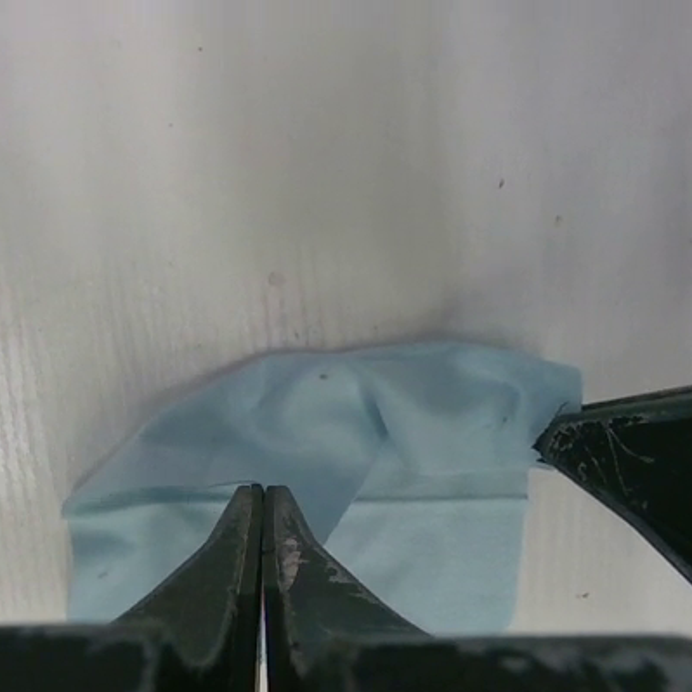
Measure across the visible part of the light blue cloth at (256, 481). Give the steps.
Physical size ≈ 12.6 cm
Edge pixels: (92, 476), (527, 490)
Size in pixels = √((527 - 92)² + (490 - 476)²) = 435 px
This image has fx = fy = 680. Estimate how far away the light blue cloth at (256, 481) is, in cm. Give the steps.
Depth = focal length · physical size / size in pixels = 680 · 12.6 / 435 = 19.7 cm
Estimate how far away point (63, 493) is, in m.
0.174
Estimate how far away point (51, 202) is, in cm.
16.3
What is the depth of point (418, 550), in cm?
19.8
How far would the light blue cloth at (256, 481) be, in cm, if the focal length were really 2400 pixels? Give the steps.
Depth = focal length · physical size / size in pixels = 2400 · 12.6 / 435 = 69.5 cm
